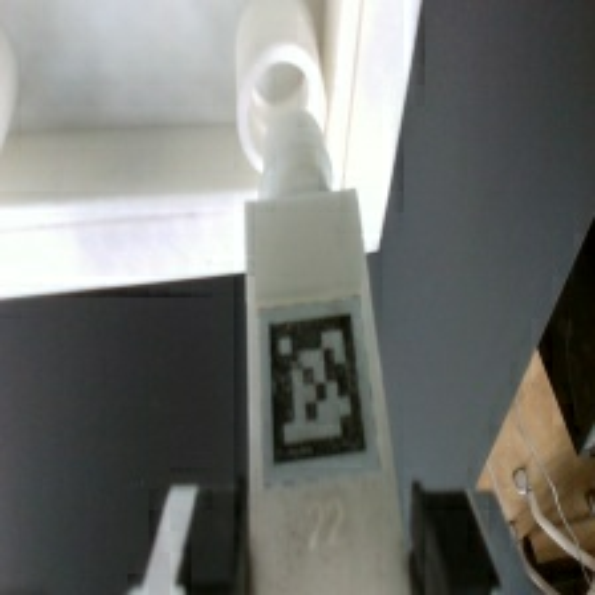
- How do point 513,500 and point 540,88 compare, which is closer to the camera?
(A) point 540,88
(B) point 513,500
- A
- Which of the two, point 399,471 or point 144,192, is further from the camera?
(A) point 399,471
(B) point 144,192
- A
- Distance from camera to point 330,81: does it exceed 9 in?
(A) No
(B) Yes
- A
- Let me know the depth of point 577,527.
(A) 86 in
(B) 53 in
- A
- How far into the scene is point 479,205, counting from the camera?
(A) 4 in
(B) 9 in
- B
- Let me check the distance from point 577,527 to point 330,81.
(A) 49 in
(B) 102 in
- B
